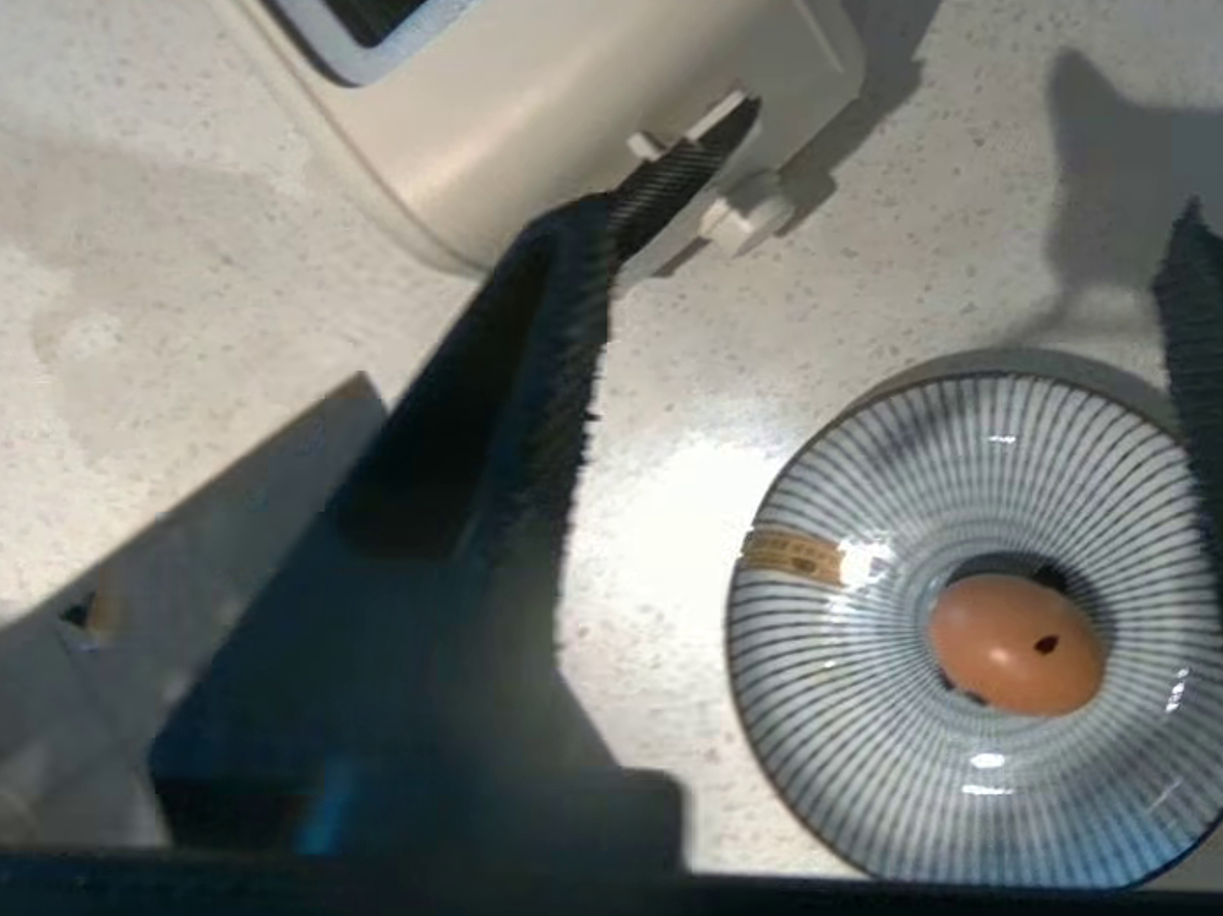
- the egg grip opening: 52 millimetres.
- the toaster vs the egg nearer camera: The toaster.
